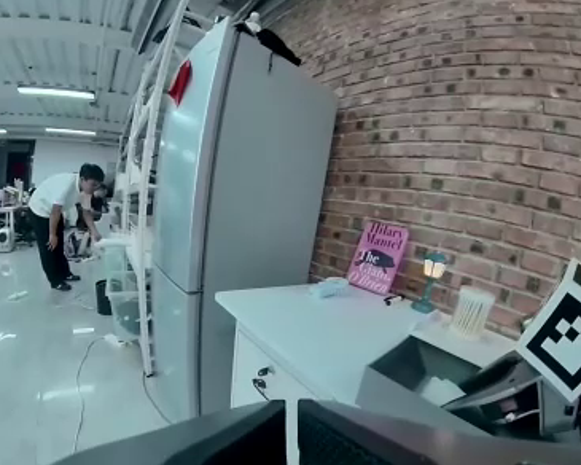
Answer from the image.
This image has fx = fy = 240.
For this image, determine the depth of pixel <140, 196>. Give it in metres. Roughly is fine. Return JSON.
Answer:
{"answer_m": 1.00}
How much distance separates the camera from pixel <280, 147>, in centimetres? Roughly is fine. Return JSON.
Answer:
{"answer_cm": 83}
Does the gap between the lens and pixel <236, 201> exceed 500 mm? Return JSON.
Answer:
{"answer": true}
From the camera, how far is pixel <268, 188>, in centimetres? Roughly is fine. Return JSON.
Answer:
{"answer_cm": 82}
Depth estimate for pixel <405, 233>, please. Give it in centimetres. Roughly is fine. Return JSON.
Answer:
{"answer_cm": 78}
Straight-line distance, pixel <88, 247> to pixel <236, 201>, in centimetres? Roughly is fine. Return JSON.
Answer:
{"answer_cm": 387}
